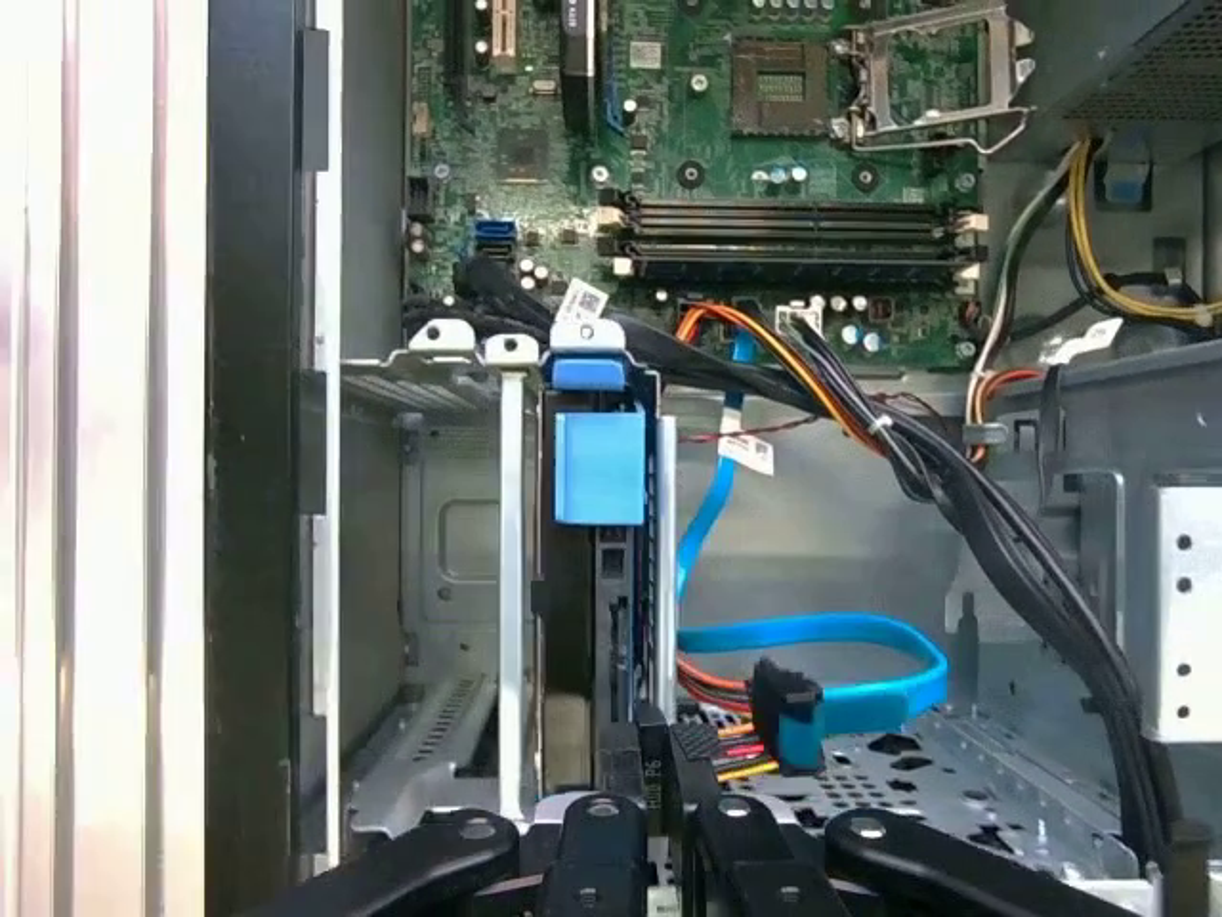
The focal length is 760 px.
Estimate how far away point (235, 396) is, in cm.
16.0
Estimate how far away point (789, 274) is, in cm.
30.3
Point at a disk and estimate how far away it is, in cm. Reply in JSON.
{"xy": [596, 480], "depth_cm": 17.8}
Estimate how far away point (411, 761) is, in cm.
22.2
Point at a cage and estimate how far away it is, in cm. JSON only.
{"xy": [461, 575], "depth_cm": 33.3}
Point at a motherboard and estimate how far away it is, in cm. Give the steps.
Pixel: (764, 134)
Opposite edges: (408, 179), (979, 185)
Size in pixels = √((979 - 408)² + (185 - 179)²) = 571 px
Real size ≈ 24.1 cm
Distance from the camera = focal length × real size / size in pixels = 760 × 24.1 / 571 = 32.1 cm
